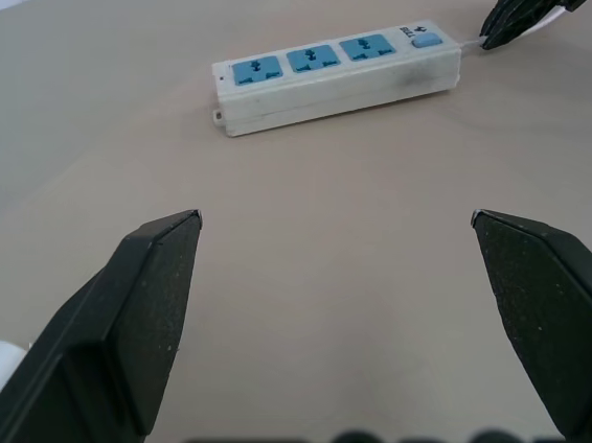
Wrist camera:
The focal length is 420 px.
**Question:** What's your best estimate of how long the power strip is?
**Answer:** Approximately 178 mm.

